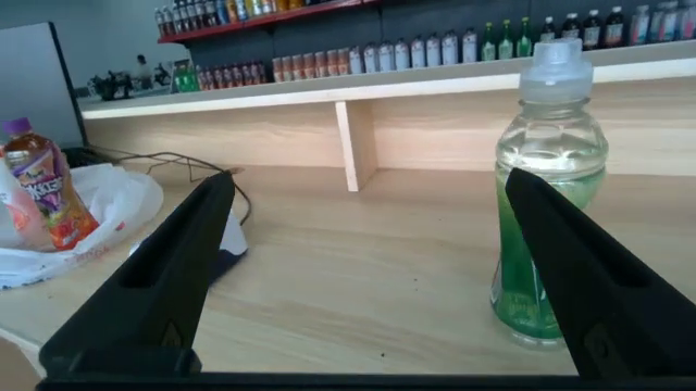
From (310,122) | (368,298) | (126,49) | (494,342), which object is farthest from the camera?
(126,49)

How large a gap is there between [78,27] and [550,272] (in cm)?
517.8

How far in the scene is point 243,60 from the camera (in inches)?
96.43

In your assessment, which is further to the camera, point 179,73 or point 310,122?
point 179,73

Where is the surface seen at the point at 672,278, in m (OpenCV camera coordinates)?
(0.319, 0.081, 0.348)

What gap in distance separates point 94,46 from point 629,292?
16.584 feet

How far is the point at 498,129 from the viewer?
54.4 cm

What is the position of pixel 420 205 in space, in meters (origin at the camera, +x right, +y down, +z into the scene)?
(0.109, 0.015, 0.526)

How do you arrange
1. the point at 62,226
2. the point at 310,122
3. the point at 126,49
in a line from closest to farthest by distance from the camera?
1. the point at 62,226
2. the point at 310,122
3. the point at 126,49

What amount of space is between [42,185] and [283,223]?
35.4cm

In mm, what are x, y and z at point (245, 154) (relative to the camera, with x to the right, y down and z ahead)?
(-234, -95, 826)

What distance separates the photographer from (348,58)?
2.008 m

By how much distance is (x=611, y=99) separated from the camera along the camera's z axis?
0.487 m

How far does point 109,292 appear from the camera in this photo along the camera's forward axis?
7.2cm

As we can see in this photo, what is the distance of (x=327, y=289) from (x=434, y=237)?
0.152 meters

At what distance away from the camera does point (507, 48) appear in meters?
1.662

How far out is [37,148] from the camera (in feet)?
1.693

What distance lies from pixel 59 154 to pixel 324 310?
1.577 feet

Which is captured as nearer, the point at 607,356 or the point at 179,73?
the point at 607,356

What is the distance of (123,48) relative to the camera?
12.645 feet

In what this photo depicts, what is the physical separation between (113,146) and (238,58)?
64.24 inches

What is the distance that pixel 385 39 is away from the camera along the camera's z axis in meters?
2.047

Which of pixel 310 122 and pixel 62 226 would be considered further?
pixel 310 122
